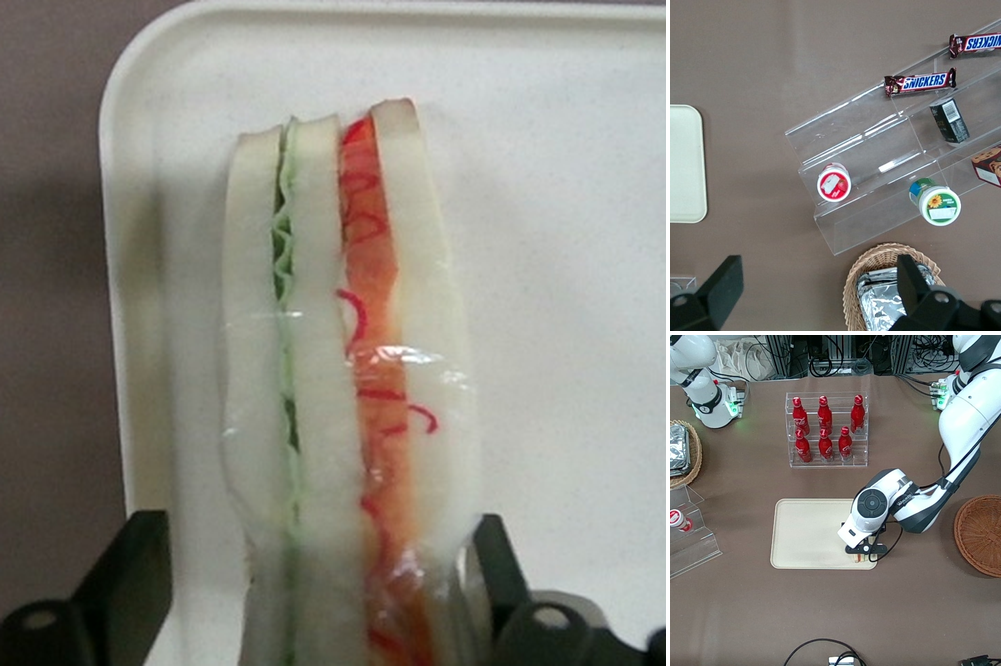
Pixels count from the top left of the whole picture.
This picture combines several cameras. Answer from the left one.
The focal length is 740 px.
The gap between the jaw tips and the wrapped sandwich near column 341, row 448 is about 3.8 cm.
